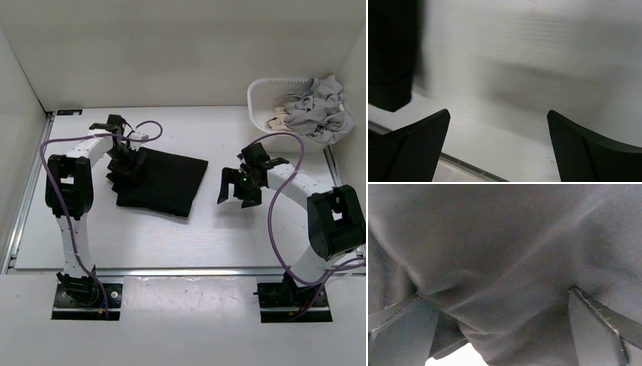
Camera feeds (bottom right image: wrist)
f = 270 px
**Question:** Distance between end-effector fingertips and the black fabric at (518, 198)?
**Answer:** Approximately 59 millimetres.

